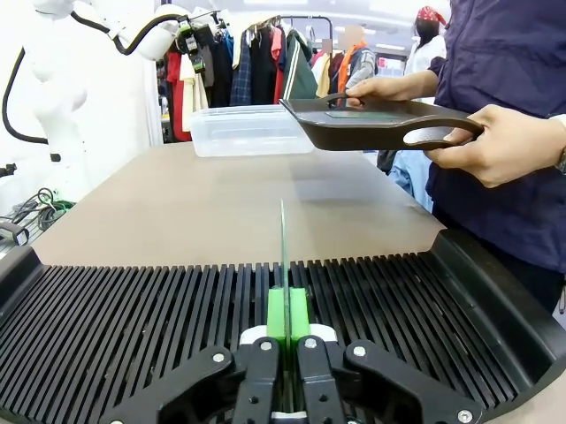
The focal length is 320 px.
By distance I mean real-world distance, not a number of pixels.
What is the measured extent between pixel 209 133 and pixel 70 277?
0.519 m

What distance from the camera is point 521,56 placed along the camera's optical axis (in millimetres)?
300

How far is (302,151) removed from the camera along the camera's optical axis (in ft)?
2.505

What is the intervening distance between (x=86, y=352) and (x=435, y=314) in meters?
0.268

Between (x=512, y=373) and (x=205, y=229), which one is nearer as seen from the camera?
(x=512, y=373)

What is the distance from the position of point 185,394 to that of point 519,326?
0.218 metres

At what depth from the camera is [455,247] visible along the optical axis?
0.267 meters

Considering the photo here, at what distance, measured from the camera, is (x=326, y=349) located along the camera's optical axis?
0.344 ft

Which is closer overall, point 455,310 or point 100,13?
point 455,310

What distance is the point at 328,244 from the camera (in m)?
0.353

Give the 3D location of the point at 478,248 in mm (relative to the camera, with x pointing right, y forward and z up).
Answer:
(184, 262, -28)

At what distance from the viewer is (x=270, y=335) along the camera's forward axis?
0.115 metres

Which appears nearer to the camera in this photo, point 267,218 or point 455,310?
point 455,310

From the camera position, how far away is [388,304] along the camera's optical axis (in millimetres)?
244

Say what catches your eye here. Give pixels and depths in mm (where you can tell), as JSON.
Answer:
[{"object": "rack", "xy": [133, 309], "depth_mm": 238}, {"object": "board", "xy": [284, 246]}]

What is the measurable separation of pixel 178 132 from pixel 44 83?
4.109 feet

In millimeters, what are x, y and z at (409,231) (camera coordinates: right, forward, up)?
(154, 374, -16)

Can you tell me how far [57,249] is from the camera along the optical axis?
1.115 ft
